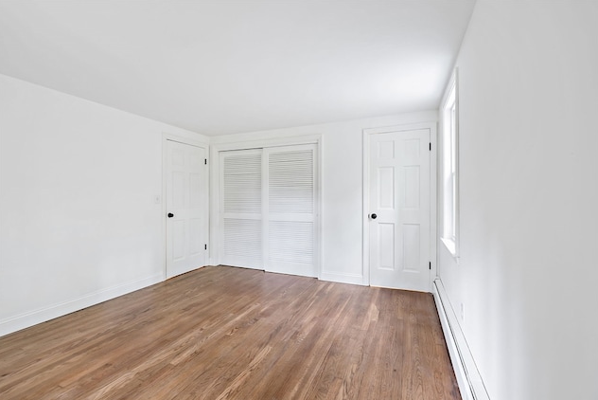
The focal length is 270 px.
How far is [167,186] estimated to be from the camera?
4018mm

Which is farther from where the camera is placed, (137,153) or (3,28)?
(137,153)

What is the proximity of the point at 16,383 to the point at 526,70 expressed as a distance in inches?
129

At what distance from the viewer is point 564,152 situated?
2.27ft

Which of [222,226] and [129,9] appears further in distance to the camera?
[222,226]

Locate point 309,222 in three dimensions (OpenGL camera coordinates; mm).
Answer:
(164, -344, -4160)

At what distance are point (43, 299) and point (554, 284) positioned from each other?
3.85 metres

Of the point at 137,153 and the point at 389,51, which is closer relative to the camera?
the point at 389,51

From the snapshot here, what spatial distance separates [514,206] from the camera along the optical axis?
3.41ft

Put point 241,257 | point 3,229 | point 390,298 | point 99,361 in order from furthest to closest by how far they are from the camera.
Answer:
point 241,257
point 390,298
point 3,229
point 99,361

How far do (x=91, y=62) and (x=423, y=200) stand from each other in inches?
147

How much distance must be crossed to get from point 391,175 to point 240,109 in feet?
7.04

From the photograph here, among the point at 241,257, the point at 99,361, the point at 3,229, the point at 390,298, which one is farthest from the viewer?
the point at 241,257

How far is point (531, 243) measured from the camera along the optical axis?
89 cm

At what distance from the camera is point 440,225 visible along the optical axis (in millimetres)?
3304

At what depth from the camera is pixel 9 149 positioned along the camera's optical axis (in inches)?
96.6

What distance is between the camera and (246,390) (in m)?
1.73

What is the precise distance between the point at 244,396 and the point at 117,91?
3016 mm

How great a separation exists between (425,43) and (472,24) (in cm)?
34

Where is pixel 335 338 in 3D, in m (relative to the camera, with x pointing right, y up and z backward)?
(0.32, -1.21, -2.36)

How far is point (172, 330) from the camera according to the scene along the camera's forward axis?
2.51m

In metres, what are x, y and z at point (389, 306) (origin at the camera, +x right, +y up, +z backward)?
(1.02, -1.20, -3.04)

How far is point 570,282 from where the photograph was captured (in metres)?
0.66
